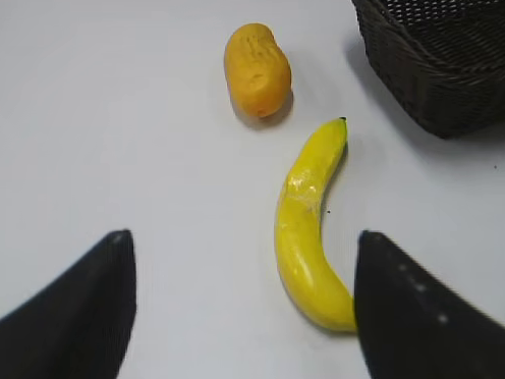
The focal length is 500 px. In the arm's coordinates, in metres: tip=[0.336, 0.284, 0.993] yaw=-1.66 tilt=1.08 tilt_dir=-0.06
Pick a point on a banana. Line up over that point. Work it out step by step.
Banana: pixel (298, 222)
Where the gripper would land: below the image
Error right in the image ≈ 0.034 m
Error up in the image ≈ 0.142 m
Image right, in the arm's axes = (cos(yaw), sin(yaw)) = (cos(-1.66), sin(-1.66)) = (-0.089, -0.996)
Image up, in the arm's axes = (-sin(yaw), cos(yaw)) = (0.996, -0.089)
Move = error right × image right + error up × image up = 0.034 × (-0.089, -0.996) + 0.142 × (0.996, -0.089) = (0.138, -0.047) m
Target = tip + move = (0.336, 0.284) + (0.138, -0.047) = (0.474, 0.237) m
Length of the move = √(0.138² + (-0.047)²) = 0.146 m
Lined up already (within 0.02 m)? 0.146 ≥ 0.02, so no
